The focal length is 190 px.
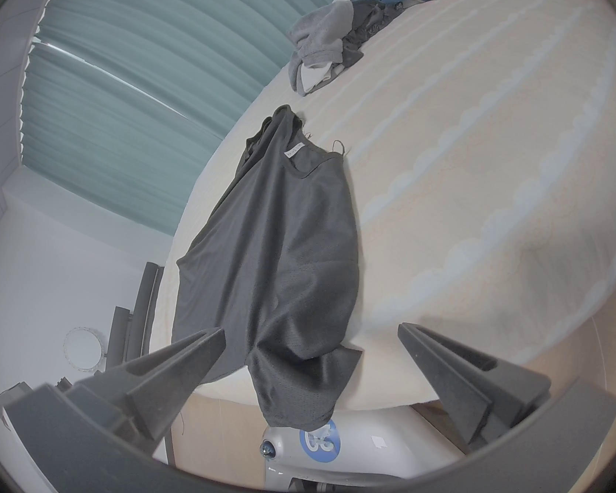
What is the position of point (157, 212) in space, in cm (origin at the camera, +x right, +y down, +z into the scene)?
(-188.2, -39.3, 196.8)

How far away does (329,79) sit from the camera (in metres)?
0.305

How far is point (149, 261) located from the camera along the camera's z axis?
6.425 feet

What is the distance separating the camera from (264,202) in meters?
0.283

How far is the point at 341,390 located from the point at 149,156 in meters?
2.263

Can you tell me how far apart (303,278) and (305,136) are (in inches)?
9.85

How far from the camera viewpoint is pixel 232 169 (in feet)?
1.785

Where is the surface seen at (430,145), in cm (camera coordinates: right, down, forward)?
(10.4, -8.3, 13.0)

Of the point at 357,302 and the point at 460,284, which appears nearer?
the point at 460,284

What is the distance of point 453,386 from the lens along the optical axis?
0.048 metres

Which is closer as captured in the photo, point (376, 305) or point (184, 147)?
point (376, 305)

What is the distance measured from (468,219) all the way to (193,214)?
0.969 meters

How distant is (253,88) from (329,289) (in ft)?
5.650

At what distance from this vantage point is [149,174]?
1555mm

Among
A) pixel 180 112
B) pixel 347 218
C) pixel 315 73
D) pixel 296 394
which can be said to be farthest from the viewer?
pixel 180 112

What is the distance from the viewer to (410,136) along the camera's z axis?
14.7 centimetres

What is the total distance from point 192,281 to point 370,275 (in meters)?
0.454

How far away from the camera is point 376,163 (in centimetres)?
16.7

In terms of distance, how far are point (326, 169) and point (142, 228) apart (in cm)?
283.3

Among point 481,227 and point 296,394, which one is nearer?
point 481,227

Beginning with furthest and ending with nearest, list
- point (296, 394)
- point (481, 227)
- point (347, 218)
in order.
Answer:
point (347, 218) → point (296, 394) → point (481, 227)

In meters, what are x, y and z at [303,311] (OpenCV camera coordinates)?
(-0.003, 0.043, 0.125)

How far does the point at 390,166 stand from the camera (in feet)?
0.507
